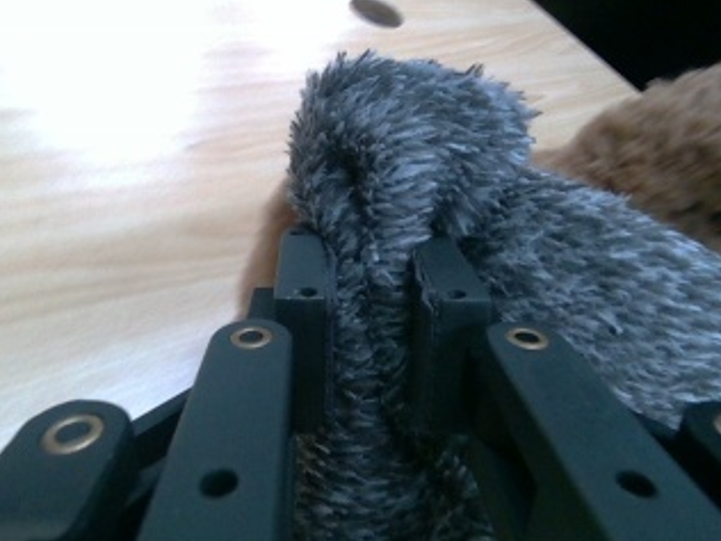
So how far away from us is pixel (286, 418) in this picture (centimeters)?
6.0 cm
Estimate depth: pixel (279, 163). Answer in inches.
11.1 in
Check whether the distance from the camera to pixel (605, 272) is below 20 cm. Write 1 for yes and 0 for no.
1
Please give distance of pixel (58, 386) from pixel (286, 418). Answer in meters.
0.155 m
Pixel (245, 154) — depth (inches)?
11.0 in
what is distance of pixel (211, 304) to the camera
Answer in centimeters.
21.5 cm
